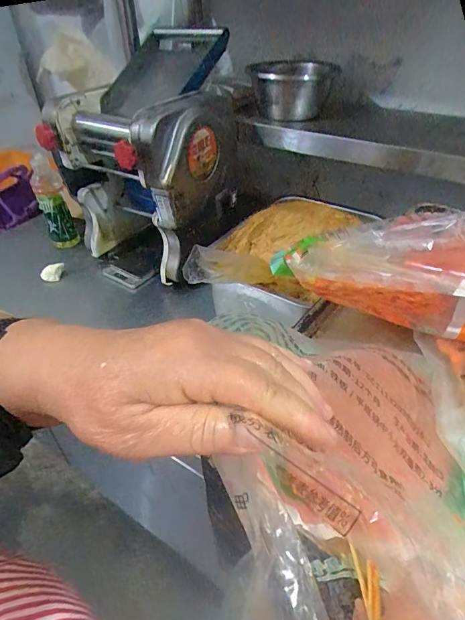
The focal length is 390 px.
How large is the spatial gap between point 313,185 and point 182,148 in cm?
44.4

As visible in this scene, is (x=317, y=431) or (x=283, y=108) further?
(x=283, y=108)

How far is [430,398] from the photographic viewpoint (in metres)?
0.344

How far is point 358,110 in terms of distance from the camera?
0.935 m

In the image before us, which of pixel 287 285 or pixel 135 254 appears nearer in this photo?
pixel 287 285

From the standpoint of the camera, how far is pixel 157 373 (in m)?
0.163

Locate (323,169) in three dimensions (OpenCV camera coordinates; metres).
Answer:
(0.230, -0.354, 0.974)

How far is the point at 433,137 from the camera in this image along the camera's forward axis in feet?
2.461

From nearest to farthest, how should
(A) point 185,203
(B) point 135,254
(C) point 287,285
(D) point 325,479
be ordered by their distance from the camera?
(D) point 325,479 < (C) point 287,285 < (A) point 185,203 < (B) point 135,254

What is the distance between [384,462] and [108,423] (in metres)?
0.184

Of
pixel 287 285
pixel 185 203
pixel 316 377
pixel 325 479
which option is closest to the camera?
pixel 325 479

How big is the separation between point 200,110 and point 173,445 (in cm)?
68.4

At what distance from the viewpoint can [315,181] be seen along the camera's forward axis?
1011 millimetres

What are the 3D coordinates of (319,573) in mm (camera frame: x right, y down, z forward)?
(59, 178, 262)

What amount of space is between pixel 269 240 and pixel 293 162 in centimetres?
24.2

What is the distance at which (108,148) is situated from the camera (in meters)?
0.772

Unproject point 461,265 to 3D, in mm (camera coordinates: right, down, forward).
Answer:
(198, -39, 335)

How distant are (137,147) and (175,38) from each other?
36.9cm

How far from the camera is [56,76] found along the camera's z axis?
885 mm

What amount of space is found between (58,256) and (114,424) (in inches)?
36.53

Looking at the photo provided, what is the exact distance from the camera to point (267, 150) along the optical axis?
33.41 inches

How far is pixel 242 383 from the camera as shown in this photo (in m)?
0.164

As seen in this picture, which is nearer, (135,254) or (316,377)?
(316,377)
